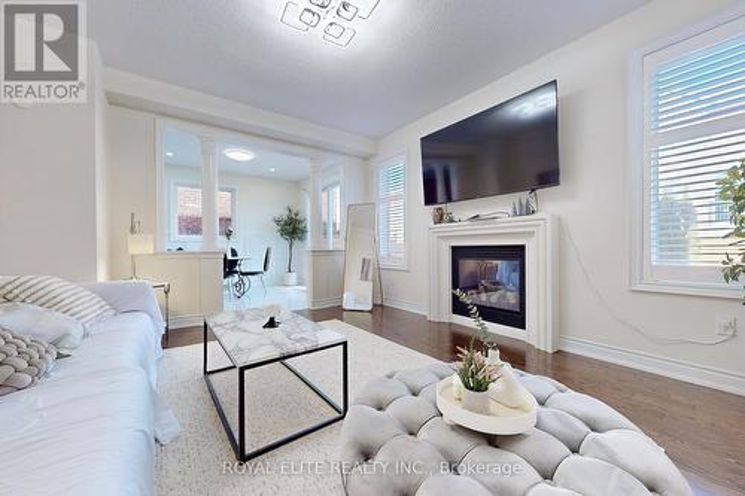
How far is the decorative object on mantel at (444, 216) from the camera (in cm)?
392.4
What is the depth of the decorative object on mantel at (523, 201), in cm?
302.5
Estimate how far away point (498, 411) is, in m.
0.90
